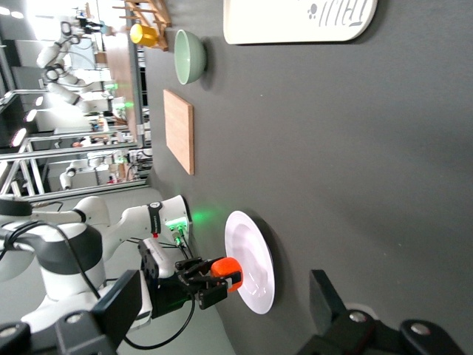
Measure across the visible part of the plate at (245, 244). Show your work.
Physical size ≈ 21.2 cm
Edges: (235, 212), (266, 312)
Apparent size = √((266 - 235)² + (312 - 212)²) = 105 px
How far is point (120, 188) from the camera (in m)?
1.65
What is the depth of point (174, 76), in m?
1.01
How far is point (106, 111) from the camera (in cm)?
269.0
